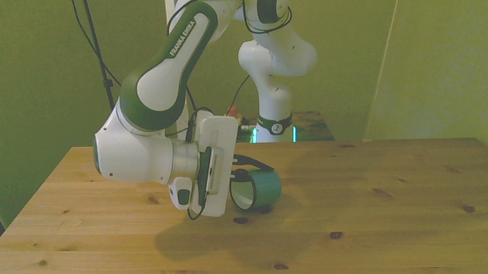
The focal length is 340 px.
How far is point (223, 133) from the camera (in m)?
0.655
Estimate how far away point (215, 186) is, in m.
0.671
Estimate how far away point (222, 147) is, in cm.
66.0
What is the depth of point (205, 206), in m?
0.672
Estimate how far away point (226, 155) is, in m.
0.666
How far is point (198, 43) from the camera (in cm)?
58.0
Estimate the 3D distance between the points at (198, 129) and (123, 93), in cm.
16.7
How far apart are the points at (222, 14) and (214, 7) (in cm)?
3.1
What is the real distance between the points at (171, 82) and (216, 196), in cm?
24.7
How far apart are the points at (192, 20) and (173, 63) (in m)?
0.097
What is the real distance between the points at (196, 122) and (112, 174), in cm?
17.9
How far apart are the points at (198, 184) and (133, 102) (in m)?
0.207
